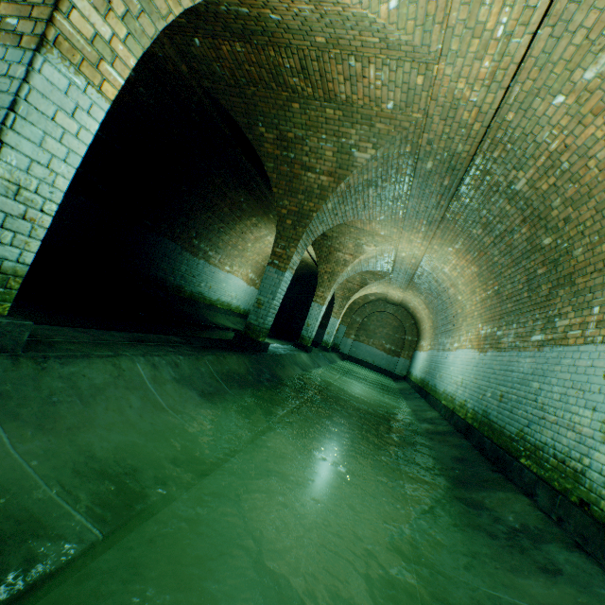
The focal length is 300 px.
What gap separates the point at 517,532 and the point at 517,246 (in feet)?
14.9

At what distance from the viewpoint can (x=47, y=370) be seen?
84.0 inches

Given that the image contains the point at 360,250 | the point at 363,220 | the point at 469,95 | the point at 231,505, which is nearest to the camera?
the point at 231,505

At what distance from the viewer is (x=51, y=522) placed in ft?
4.50

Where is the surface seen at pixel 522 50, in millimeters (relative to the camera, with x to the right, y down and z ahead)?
(2212, -2536, 3045)

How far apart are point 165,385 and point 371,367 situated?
18496 mm

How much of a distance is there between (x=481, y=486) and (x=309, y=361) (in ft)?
21.5

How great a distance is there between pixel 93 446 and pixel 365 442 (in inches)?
153

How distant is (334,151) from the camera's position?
555 cm

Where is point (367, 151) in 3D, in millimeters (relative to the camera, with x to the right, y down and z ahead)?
(1133, -2638, 5293)

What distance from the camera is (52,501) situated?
57.8 inches

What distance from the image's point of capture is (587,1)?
8.40 ft

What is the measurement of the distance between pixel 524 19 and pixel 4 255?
466 centimetres

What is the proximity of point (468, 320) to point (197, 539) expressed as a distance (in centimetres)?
886

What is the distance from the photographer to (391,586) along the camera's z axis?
1.97m

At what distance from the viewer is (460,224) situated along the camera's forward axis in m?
6.78

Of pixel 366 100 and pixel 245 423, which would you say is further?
pixel 366 100

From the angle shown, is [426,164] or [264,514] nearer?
[264,514]

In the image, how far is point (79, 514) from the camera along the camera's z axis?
1465 millimetres

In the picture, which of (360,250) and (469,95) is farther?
(360,250)

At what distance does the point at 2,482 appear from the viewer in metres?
1.43

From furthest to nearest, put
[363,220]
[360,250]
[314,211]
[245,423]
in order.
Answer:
[360,250]
[363,220]
[314,211]
[245,423]

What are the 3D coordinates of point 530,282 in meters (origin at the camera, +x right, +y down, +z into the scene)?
(3.97, -0.35, 5.26)
